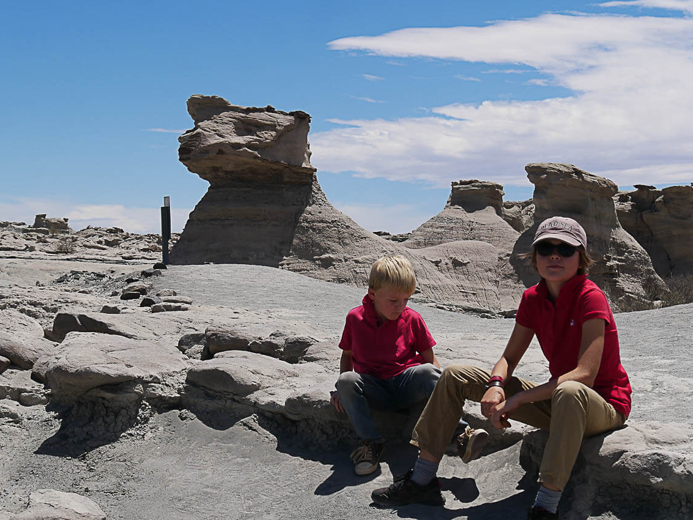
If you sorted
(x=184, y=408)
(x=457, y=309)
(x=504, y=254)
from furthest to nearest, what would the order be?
(x=504, y=254), (x=457, y=309), (x=184, y=408)

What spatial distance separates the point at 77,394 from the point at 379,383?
218 centimetres

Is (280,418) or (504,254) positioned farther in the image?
(504,254)

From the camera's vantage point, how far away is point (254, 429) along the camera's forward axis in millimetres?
4325

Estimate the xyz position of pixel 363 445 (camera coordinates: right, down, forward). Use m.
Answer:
(0.09, 0.96, 3.71)

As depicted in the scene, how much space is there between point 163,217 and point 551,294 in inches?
622

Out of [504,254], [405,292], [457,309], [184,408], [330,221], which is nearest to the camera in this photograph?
[405,292]

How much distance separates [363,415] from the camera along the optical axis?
3.67 meters

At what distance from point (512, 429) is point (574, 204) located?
18.5 m

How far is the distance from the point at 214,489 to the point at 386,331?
125 centimetres

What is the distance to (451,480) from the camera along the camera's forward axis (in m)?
3.50

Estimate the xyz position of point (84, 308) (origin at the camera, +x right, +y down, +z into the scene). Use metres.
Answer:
(-3.15, 0.58, 8.51)

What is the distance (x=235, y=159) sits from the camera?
1783 centimetres

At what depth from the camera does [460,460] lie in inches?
144

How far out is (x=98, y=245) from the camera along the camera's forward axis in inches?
1139

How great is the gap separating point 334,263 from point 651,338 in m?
11.2

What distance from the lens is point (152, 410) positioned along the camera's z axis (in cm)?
464

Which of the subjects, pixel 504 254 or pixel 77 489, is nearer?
pixel 77 489

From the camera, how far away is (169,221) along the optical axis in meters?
17.9

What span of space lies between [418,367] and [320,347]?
215cm

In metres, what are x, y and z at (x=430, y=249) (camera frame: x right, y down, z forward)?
(2.61, -0.32, 22.18)

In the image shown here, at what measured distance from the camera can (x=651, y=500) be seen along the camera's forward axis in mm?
2855

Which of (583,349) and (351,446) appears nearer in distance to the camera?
(583,349)
